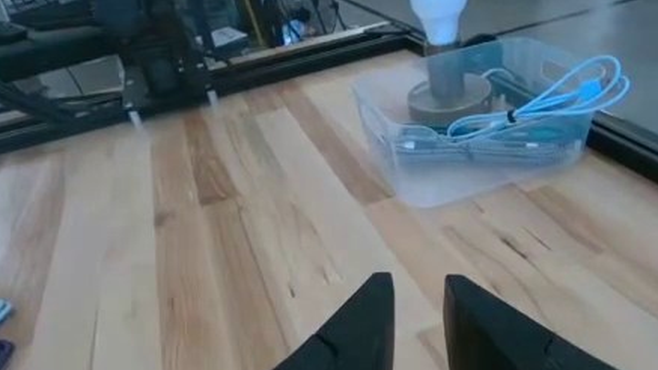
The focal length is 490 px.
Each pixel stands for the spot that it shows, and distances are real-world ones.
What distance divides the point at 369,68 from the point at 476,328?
0.66 metres

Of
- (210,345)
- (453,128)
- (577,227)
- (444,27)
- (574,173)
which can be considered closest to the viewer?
(210,345)

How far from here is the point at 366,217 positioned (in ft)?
1.33

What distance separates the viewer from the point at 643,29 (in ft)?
9.05

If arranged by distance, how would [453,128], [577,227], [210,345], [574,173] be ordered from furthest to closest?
[453,128] → [574,173] → [577,227] → [210,345]

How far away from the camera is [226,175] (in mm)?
509

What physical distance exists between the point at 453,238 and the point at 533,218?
65 millimetres

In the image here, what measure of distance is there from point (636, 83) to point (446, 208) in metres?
2.30

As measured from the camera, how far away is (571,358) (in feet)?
0.21

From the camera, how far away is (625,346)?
0.843 ft

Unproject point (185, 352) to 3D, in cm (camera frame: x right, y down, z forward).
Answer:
(-9.1, 10.8, 31.8)

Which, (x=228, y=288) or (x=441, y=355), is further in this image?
(x=228, y=288)

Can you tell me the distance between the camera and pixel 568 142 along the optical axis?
399 millimetres

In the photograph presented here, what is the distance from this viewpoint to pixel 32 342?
35.1 centimetres

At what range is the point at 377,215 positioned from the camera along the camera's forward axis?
0.41 m

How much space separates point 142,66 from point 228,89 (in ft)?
0.37

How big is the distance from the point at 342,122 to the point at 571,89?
0.25 metres

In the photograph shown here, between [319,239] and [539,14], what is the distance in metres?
3.42

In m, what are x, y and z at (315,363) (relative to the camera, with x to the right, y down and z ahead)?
(-0.002, 0.024, 0.065)

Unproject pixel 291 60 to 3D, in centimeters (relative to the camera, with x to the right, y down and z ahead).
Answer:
(-5.4, -18.3, 74.2)

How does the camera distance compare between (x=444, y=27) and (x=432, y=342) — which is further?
(x=444, y=27)

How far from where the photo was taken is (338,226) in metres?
0.40
